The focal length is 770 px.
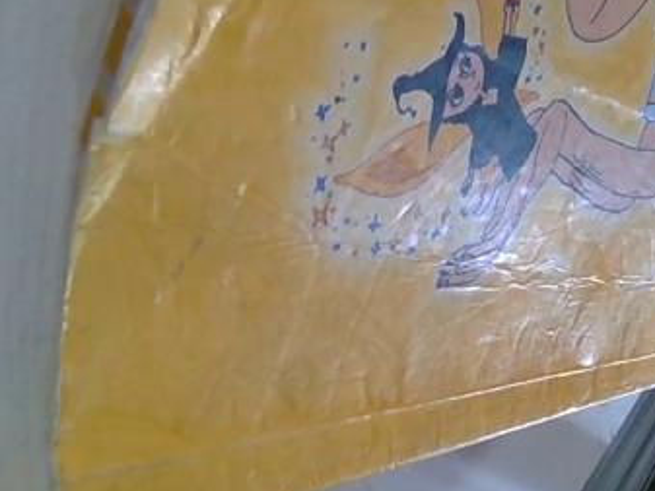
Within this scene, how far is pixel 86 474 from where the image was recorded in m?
0.07

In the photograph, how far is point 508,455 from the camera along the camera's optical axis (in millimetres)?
569

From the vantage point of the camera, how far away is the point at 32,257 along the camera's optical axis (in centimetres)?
6.4

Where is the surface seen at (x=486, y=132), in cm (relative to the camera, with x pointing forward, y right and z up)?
(9.2, 2.0, 1.4)

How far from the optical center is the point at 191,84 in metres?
0.06

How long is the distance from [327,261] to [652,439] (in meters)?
0.63

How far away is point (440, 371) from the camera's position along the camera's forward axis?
106 millimetres

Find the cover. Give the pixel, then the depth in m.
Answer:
(473, 105), 0.089 m

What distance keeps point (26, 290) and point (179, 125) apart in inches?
0.72

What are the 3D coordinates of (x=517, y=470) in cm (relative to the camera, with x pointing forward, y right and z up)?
(56.6, 14.5, -17.2)

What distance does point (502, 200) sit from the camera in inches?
3.95

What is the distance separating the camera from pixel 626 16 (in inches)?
3.94

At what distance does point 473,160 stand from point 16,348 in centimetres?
5.4

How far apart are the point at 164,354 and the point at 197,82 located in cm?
2.6

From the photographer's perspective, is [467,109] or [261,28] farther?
[467,109]

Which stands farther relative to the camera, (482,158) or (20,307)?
(482,158)

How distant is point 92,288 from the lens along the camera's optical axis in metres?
0.07

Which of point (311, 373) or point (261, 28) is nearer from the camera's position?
point (261, 28)
